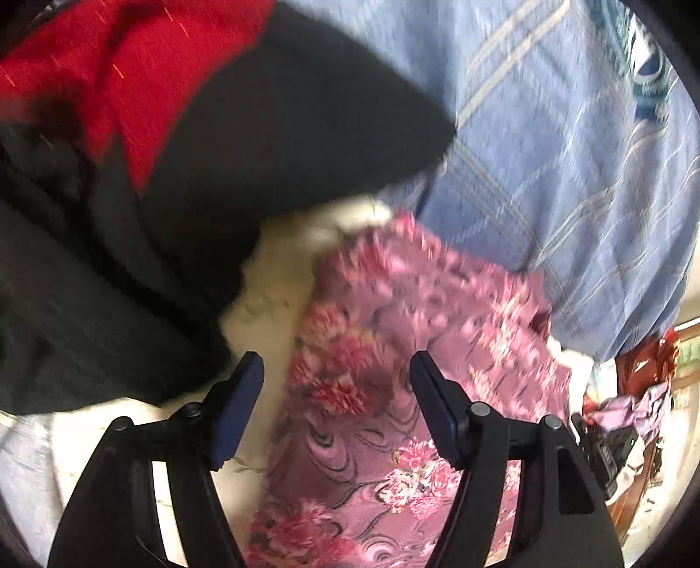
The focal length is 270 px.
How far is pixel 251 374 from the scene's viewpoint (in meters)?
0.09

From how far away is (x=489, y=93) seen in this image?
9.1 centimetres

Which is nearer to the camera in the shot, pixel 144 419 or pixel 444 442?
pixel 444 442

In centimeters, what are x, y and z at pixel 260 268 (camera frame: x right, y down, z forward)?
(-4.1, -1.0, 13.5)

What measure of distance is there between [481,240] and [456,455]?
0.16 metres

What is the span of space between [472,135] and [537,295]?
5.90 inches

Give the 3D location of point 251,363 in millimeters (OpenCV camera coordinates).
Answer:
(-33, 28, 94)

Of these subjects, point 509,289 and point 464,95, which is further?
point 509,289

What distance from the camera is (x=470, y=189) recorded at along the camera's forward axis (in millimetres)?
144

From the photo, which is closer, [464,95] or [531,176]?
[464,95]

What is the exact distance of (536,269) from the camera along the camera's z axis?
7.35 inches

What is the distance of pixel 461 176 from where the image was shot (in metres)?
0.14

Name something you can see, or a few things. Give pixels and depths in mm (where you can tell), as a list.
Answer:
- blue checked pillow [569, 153]
- cream leaf-print bedsheet [271, 284]: 135 mm

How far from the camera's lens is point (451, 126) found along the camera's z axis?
0.354ft

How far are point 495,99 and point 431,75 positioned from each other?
0.04m

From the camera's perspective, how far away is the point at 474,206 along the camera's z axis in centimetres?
15.4

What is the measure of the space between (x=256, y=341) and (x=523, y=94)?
0.621ft

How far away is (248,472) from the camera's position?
0.11 metres
